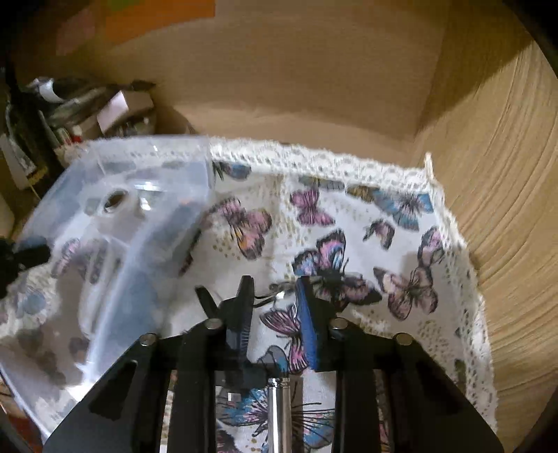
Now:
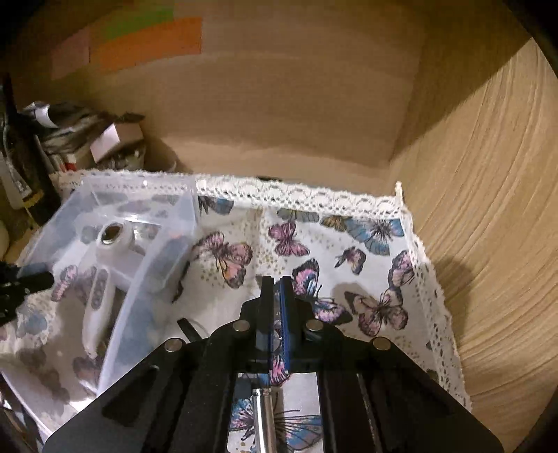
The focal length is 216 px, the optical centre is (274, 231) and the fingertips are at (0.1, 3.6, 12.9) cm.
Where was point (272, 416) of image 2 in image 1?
[289, 409]
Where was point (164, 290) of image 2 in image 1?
[171, 262]
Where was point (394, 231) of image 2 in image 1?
[422, 205]
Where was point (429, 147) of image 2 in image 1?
[458, 120]
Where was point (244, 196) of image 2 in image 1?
[262, 162]
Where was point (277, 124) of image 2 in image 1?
[295, 88]
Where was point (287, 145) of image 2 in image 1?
[305, 111]
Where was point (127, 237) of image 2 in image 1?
[131, 205]
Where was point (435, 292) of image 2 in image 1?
[467, 273]
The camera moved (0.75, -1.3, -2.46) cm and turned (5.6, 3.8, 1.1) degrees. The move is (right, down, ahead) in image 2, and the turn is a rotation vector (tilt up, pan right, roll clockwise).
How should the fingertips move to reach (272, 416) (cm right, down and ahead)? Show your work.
In image 1: (289, 409)
Lens distortion: too large to triangulate
Estimated depth ≈ 12.0 cm
Right of the camera ≈ -0.2 cm
Down from the camera ≈ 14.2 cm
From the fingertips = (right, down, depth) − fingertips = (-0.2, 14.2, 12.0) − (0.1, 3.6, 12.9) = (-0.3, 10.6, -0.9) cm
If I closed now, would that point be between the fingertips? no
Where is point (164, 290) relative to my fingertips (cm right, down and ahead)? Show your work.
In image 1: (171, 262)
Lens distortion: too large to triangulate
Estimated depth ≈ 17.8 cm
Right of the camera ≈ -10.2 cm
Down from the camera ≈ 5.6 cm
From the fingertips = (right, down, depth) − fingertips = (-10.2, 5.6, 17.8) − (0.1, 3.6, 12.9) = (-10.3, 2.0, 4.9) cm
If I closed now, would that point be between the fingertips? no
